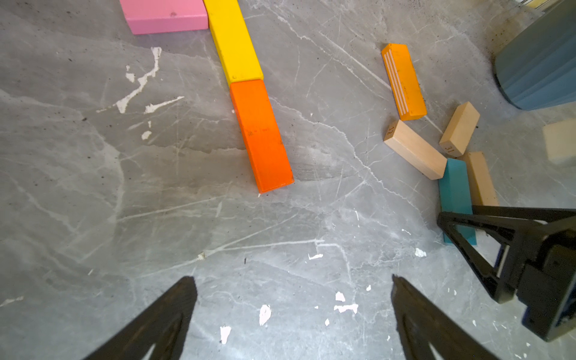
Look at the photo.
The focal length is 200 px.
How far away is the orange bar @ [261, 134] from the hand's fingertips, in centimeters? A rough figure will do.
11 cm
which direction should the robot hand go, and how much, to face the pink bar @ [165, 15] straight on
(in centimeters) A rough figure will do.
10 cm to the left, 12 cm up
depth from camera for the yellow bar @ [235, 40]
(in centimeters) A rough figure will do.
18 cm
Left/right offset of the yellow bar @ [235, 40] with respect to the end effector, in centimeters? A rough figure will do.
5 cm to the left
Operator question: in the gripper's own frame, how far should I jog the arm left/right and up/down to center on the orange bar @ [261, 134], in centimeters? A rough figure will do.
2 cm to the left, 4 cm up
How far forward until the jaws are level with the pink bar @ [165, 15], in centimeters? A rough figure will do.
13 cm
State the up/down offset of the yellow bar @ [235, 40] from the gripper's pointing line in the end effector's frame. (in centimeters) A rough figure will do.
11 cm up
